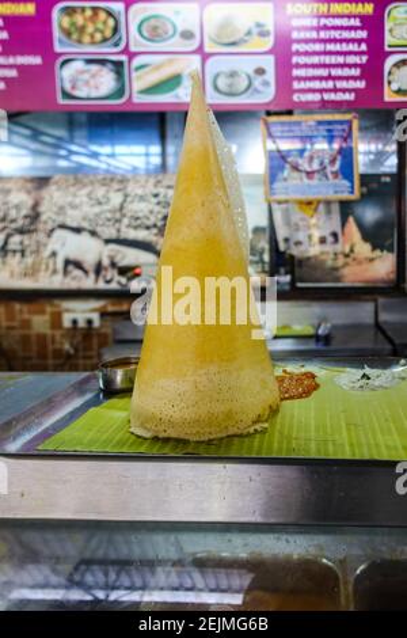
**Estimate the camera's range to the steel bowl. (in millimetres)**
915 millimeters.

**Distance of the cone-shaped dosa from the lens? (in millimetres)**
769 millimeters.

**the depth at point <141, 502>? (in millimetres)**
712 millimeters.

